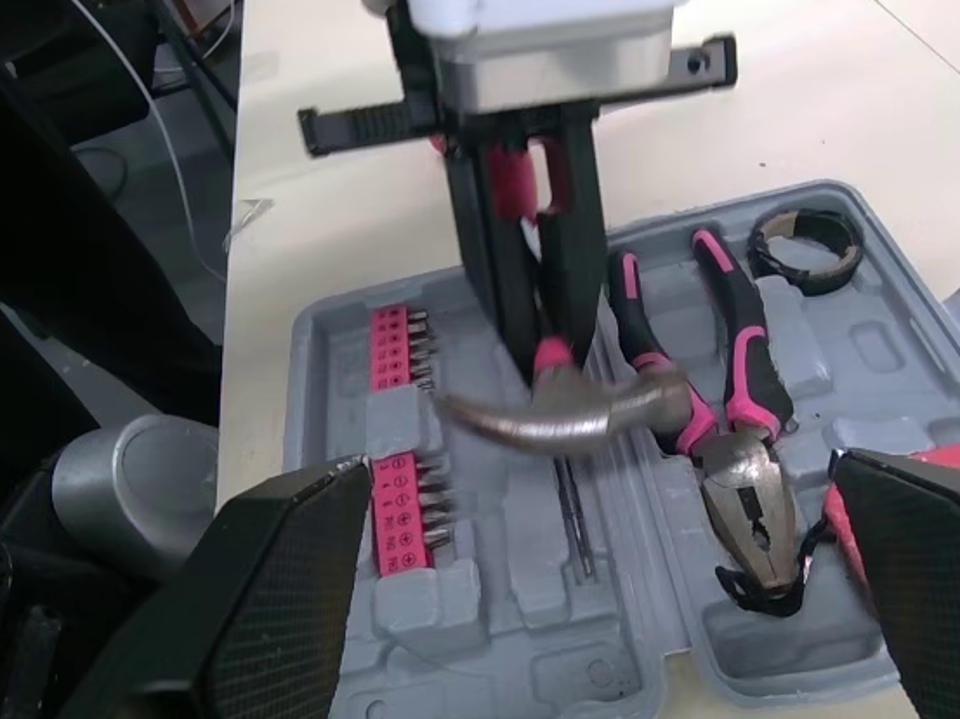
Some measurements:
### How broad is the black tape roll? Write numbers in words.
Forty-four millimetres

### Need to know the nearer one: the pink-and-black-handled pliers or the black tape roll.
The pink-and-black-handled pliers

